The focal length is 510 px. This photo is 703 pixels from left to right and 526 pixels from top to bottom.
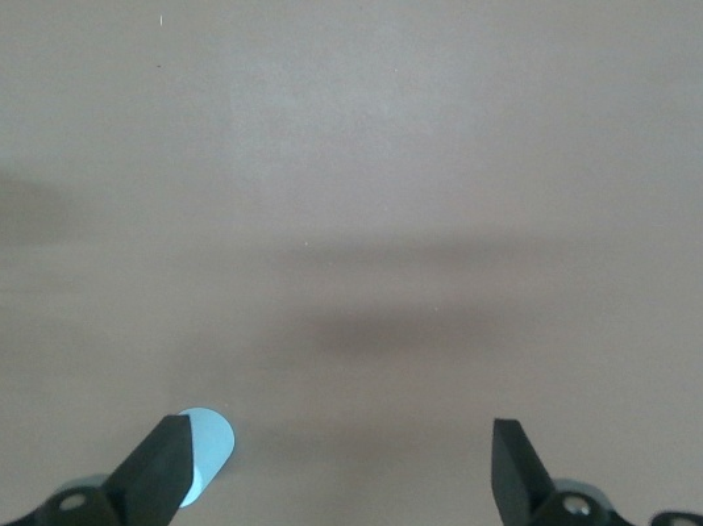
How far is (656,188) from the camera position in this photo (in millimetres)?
514

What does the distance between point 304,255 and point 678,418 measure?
463 mm

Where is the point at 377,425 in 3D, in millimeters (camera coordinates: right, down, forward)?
(30, 183, 579)

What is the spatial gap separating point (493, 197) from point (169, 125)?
1.115ft

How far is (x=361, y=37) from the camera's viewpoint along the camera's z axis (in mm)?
496

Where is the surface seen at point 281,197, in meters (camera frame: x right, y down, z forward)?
(-0.072, -0.068, 0.531)

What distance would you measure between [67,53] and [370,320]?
0.41 metres

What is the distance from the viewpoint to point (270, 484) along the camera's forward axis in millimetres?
599

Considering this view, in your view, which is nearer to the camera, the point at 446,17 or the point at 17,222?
the point at 446,17

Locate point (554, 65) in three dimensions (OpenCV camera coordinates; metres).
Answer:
(0.205, -0.200, 0.494)

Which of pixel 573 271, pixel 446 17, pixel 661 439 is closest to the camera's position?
pixel 446 17

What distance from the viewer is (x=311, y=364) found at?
0.57 metres

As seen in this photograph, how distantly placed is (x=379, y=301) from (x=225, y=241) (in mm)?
175

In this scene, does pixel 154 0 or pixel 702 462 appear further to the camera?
pixel 702 462

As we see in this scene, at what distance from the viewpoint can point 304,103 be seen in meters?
0.51

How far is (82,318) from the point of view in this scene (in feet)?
1.86

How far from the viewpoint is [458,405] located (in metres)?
0.57

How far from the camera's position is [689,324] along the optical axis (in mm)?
542

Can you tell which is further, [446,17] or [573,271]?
[573,271]

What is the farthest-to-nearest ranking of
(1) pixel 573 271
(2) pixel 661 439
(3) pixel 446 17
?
(2) pixel 661 439, (1) pixel 573 271, (3) pixel 446 17

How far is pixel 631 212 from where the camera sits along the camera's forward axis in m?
0.52

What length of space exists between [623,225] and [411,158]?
0.779 feet

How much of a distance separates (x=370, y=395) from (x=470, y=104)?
0.33 m
